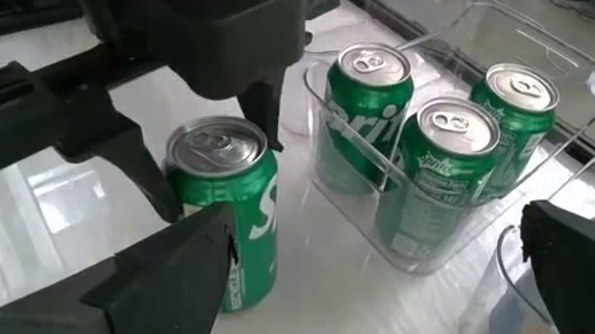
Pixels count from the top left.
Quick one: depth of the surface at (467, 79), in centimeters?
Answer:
51.9
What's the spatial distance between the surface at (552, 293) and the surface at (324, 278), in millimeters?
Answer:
261
